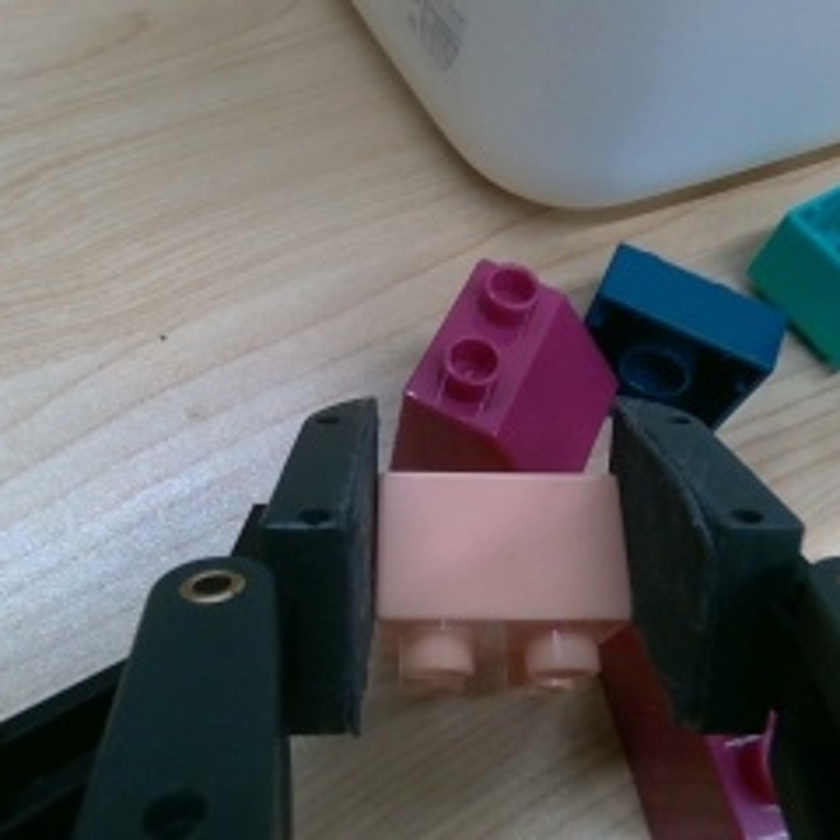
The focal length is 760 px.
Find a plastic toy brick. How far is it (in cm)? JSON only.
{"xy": [684, 334], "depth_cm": 12.7}
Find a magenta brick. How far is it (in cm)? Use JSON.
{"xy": [509, 393], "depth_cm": 11.7}
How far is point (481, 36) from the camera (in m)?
0.140
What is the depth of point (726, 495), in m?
0.075
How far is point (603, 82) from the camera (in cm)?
13.5
